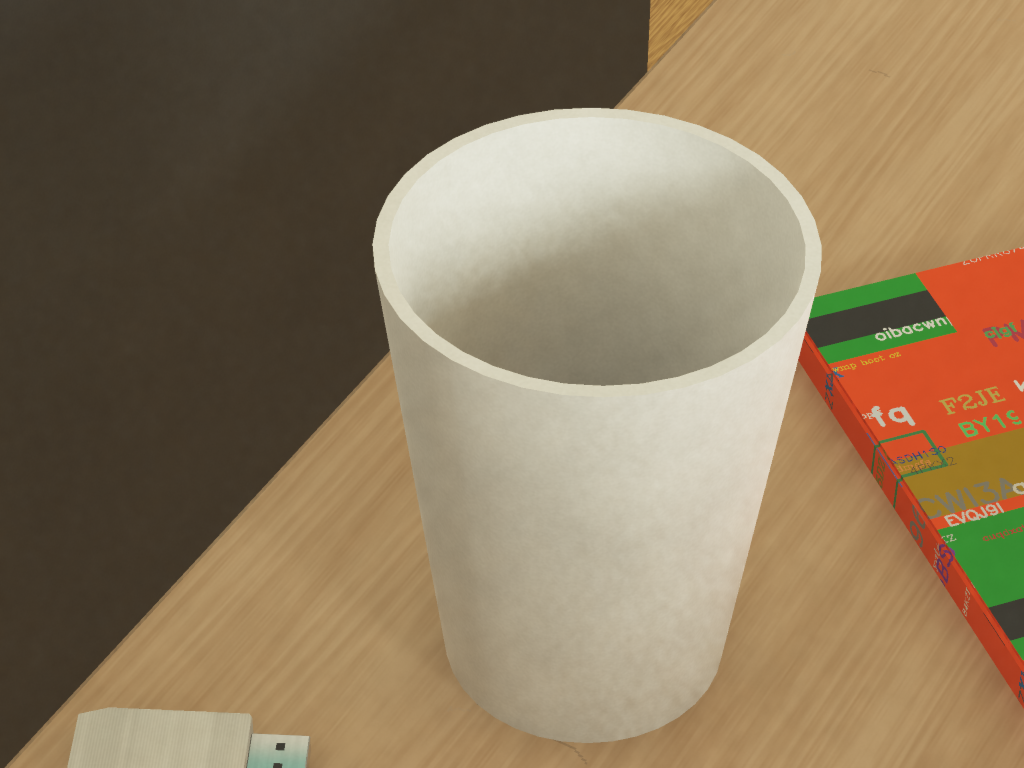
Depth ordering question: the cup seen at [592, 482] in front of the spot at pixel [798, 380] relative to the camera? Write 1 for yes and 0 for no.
1

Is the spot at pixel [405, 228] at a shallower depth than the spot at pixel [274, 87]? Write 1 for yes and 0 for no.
1

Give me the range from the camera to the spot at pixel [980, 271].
The spot at pixel [980, 271] sits 71.2 centimetres from the camera.

